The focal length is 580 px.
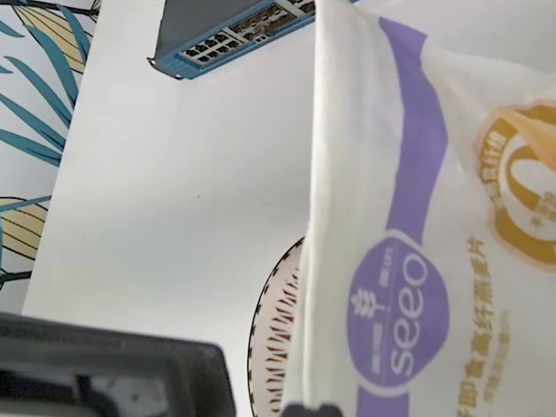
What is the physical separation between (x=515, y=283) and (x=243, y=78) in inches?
15.98

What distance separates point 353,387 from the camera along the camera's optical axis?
11.1cm

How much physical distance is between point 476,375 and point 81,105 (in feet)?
2.357

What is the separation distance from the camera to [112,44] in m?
0.740

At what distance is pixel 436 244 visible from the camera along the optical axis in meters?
0.128

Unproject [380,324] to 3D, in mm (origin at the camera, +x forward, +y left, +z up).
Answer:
(117, -20, -20)

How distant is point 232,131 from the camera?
504 millimetres

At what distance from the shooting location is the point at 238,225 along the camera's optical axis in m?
0.469

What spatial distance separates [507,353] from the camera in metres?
0.132

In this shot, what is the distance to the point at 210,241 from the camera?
0.490 meters

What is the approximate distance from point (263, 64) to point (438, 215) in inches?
15.24

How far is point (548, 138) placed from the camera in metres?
0.145

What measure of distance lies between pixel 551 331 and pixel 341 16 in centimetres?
8.4

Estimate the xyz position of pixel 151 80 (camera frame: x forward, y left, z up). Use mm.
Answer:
(636, 138, 135)

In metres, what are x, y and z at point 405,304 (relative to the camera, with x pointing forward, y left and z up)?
(0.121, -0.026, -0.017)

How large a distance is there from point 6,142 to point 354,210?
78.1 cm

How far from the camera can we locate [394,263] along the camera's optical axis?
0.398ft
